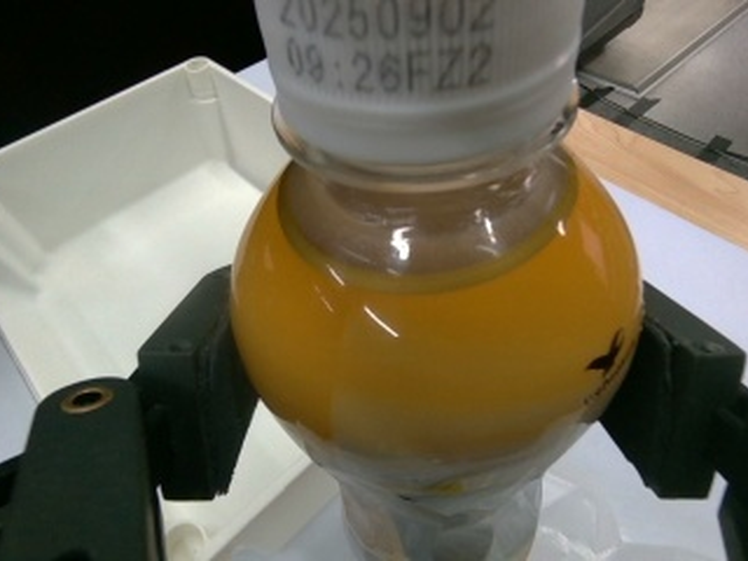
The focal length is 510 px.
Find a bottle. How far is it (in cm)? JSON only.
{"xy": [435, 302], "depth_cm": 6.2}
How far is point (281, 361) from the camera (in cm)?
7.0
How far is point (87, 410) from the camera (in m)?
0.065
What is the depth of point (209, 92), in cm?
38.2
